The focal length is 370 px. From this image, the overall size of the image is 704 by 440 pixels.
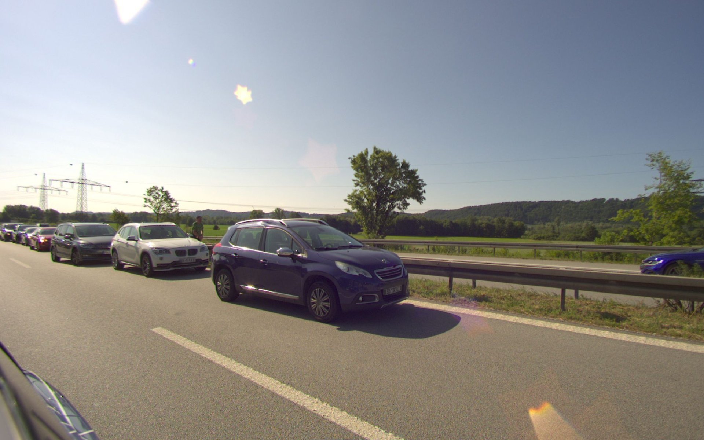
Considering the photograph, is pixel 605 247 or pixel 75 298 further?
pixel 605 247

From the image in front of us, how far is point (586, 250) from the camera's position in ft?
54.7

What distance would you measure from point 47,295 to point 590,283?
10.4 m

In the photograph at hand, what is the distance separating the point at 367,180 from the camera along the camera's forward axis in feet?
102

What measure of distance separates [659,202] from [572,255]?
183 inches

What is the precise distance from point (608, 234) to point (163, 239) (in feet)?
68.1

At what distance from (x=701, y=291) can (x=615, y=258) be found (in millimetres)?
16512

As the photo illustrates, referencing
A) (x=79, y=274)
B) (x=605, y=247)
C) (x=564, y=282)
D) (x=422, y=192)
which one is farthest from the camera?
(x=422, y=192)

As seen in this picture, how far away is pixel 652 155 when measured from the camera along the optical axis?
19.0 metres

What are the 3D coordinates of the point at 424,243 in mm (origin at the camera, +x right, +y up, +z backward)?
(4758, -1474, -22373)

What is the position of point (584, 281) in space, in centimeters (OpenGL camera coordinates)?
(360, -93, -554)

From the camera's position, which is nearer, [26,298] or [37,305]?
[37,305]

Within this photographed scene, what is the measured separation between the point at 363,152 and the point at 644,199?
61.9ft

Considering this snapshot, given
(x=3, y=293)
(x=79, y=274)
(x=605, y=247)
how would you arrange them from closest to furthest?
(x=3, y=293)
(x=79, y=274)
(x=605, y=247)

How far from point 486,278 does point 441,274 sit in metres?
0.85

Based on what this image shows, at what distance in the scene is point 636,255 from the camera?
17.9 meters

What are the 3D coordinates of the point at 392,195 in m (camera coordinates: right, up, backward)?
(3.51, 1.69, -28.09)

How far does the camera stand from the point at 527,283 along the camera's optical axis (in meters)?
5.99

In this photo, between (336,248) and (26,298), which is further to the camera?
(26,298)

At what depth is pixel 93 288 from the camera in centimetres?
879

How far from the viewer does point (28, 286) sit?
9.23m

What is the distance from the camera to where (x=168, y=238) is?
11363 mm

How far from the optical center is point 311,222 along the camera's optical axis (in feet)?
23.1
